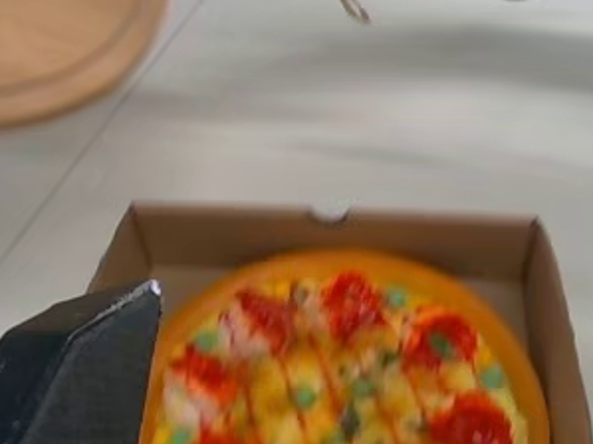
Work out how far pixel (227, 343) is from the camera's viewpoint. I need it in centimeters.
33.7 centimeters

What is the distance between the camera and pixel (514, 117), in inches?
18.0 inches

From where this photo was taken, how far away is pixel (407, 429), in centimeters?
30.0 centimeters

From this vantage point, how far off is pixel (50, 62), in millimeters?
333 millimeters

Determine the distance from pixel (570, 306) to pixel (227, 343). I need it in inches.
6.4 inches

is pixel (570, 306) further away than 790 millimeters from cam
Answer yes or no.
no

